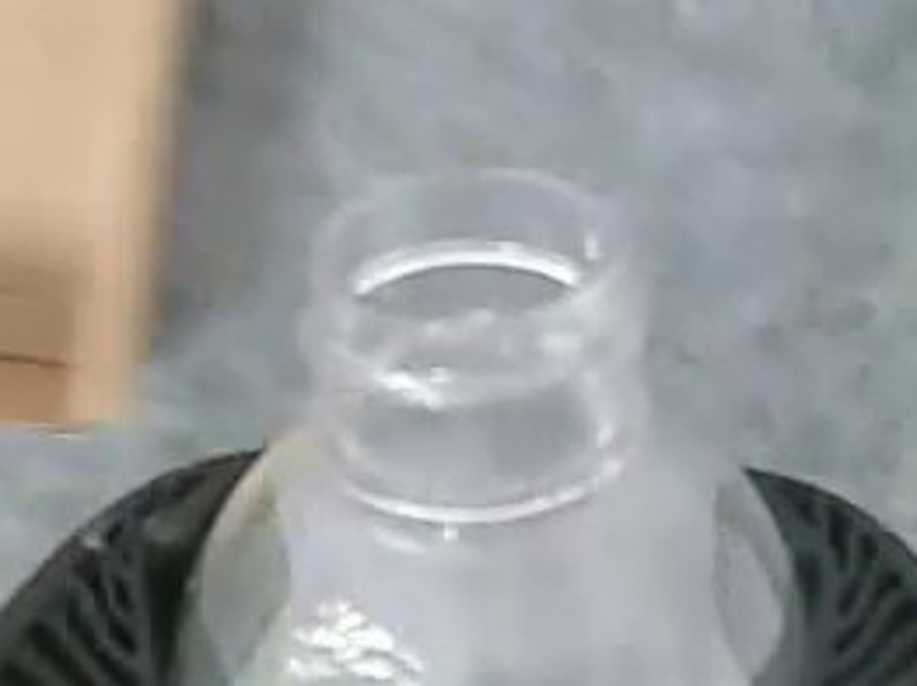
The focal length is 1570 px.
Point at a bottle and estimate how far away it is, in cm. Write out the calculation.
Pixel: (484, 638)
Edges: (180, 631), (792, 631)
Apparent span = 792 − 180 = 612 px
Real span ≈ 4.4 cm
Depth = focal length × real span / apparent span = 1570 × 4.4 / 612 = 11.3 cm
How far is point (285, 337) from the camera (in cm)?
27.8
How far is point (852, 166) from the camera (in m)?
0.291
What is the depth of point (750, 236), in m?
0.290
